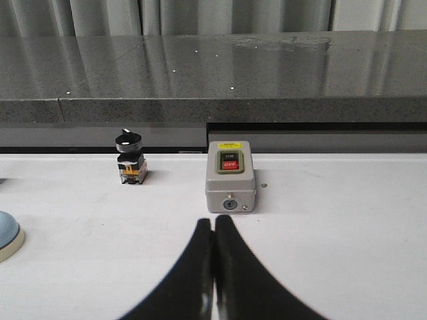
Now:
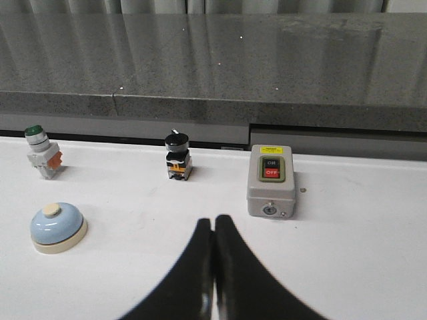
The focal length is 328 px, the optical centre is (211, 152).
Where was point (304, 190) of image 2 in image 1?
[265, 185]
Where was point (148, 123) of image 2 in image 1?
[99, 129]
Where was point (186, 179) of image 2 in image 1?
[141, 182]
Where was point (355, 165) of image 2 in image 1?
[314, 160]
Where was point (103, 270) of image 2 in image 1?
[40, 281]
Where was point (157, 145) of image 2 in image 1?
[109, 152]
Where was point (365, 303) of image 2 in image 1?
[335, 288]
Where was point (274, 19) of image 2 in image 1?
[228, 38]
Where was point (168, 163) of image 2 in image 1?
[119, 165]
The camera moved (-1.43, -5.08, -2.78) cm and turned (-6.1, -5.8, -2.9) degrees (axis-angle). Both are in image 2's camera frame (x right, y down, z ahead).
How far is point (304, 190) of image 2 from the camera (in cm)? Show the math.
In image 1: (265, 185)
Lens distortion: small
Without the rotation = (265, 185) rotated by (6.1, 5.8, 2.9) degrees = (299, 154)
Disparity in y = 154 − 190 = -36 px
Pixels from centre = 154 − 152 = 2 px
Depth = (focal length × move down − pixels from centre × move ahead) ÷ disparity = (328 × (-5.08) − 2 × (-2.78)) ÷ (-36) = (-1666.24 − (-5.56)) ÷ (-36) = -1660.68 ÷ (-36) = 46.1 cm
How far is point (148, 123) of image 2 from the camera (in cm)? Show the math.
In image 1: (99, 129)
Lens distortion: small
Without the rotation = (99, 129) rotated by (6.1, 5.8, 2.9) degrees = (136, 90)
Disparity in y = 90 − 123 = -33 px
Pixels from centre = 90 − 152 = -62 px
Depth = (focal length × move down − pixels from centre × move ahead) ÷ disparity = (328 × (-5.08) − (-62) × (-2.78)) ÷ (-33) = (-1666.24 − 172.36) ÷ (-33) = -1838.6 ÷ (-33) = 55.7 cm
